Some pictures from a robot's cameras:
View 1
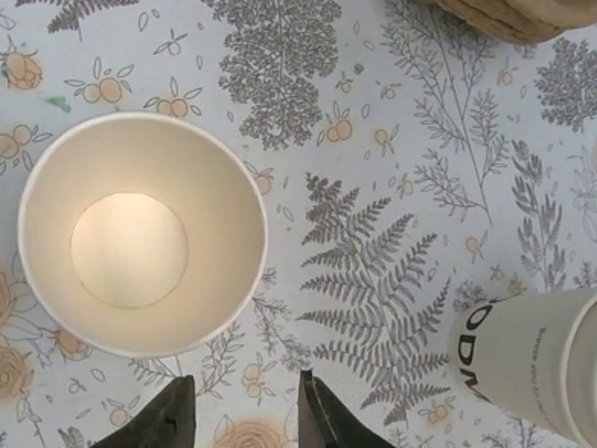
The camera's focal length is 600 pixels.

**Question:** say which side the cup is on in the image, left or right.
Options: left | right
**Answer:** left

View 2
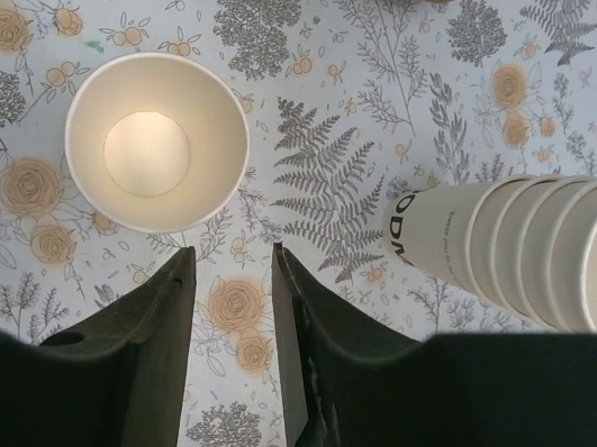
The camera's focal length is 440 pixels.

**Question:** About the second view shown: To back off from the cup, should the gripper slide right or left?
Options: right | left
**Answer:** right

